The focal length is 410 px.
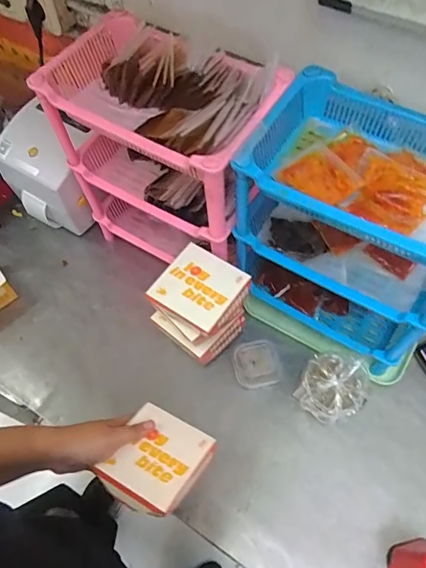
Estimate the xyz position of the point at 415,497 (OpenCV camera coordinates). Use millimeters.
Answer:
(307, 324, 590)

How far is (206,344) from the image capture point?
631 mm

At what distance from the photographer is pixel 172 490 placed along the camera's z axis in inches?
17.40

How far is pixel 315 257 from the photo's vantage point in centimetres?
63.1

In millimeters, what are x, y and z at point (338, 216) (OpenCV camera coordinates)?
(140, -74, 459)

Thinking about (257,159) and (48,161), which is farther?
(48,161)

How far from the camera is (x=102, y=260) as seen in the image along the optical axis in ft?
2.708

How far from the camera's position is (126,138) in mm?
545

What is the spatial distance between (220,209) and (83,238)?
429mm

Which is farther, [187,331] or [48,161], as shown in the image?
[48,161]

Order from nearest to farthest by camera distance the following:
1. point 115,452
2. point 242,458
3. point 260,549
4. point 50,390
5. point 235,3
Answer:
point 115,452, point 260,549, point 242,458, point 50,390, point 235,3

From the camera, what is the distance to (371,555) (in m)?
0.554

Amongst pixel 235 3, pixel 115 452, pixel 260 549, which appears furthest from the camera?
pixel 235 3

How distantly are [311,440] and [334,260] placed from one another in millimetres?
289

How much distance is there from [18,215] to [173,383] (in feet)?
1.761

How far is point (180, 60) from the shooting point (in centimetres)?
57.7

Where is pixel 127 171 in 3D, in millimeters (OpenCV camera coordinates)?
(-156, -202, 769)

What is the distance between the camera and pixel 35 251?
0.881m

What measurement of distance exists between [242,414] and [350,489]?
0.651 ft

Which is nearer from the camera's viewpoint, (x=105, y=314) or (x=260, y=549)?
(x=260, y=549)

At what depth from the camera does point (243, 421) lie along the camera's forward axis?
65.8 centimetres

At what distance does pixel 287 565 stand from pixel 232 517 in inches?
3.92

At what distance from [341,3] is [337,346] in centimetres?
48.1
